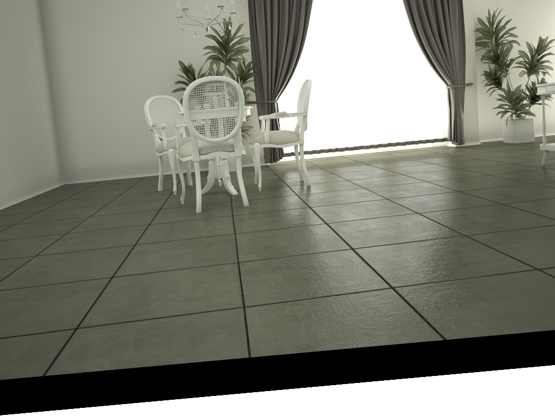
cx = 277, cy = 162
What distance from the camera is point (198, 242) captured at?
287 cm

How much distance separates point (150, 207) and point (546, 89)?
12.7 ft

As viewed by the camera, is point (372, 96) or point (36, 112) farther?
point (372, 96)

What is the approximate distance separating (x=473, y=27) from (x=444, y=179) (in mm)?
4036

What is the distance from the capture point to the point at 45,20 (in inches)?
265

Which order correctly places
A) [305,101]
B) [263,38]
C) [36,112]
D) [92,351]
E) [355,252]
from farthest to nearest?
[263,38] → [36,112] → [305,101] → [355,252] → [92,351]

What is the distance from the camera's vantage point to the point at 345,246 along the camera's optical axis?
2.51m

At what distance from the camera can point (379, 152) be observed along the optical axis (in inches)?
302

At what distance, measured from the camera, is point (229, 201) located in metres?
4.25

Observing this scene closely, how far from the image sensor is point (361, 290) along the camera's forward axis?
6.20 feet

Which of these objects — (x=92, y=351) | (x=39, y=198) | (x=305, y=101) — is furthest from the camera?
(x=39, y=198)

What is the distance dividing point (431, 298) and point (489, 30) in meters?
6.67

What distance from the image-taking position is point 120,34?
22.5 feet

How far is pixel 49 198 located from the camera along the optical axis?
5491mm

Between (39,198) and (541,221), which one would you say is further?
(39,198)

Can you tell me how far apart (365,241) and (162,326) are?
1242 mm

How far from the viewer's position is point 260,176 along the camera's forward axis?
4.65m

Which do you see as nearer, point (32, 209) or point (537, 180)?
point (537, 180)

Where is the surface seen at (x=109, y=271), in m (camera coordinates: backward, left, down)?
(-2.44, 0.86, 0.55)

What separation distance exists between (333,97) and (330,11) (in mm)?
1284

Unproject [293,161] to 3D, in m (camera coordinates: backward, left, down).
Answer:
(-7.37, -0.25, -0.02)

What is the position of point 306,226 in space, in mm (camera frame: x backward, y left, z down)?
(-3034, -184, 405)

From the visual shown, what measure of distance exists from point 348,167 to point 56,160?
4.09 m
